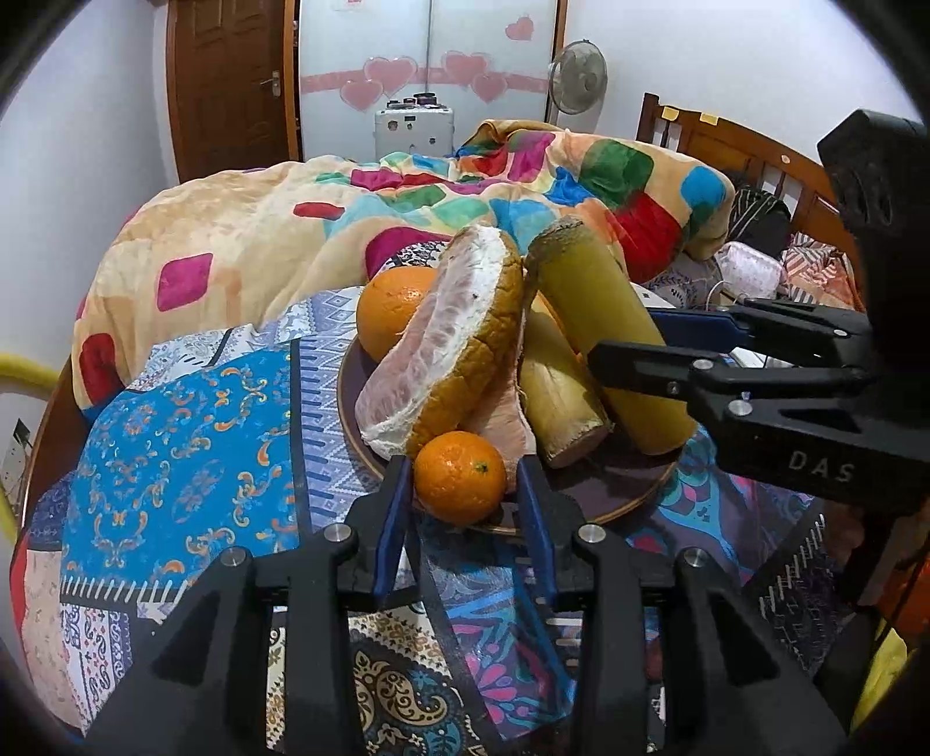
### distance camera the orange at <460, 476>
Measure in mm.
110 millimetres.

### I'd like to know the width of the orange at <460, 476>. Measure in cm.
3.1 centimetres.

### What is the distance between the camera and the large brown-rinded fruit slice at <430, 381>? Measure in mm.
129 millimetres.

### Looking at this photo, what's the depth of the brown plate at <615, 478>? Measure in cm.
14.9 centimetres.

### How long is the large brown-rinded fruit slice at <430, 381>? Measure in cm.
10.5 centimetres.

